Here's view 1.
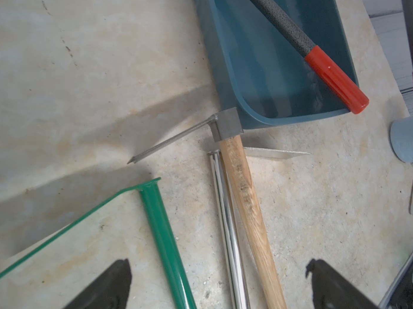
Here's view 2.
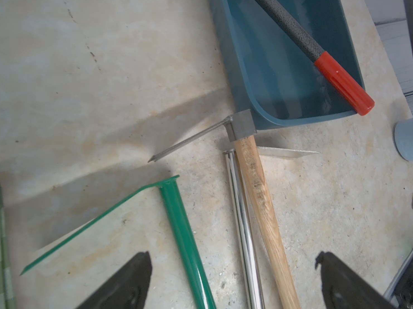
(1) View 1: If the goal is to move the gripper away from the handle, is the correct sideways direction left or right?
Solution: Left.
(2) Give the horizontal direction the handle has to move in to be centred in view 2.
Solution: Left.
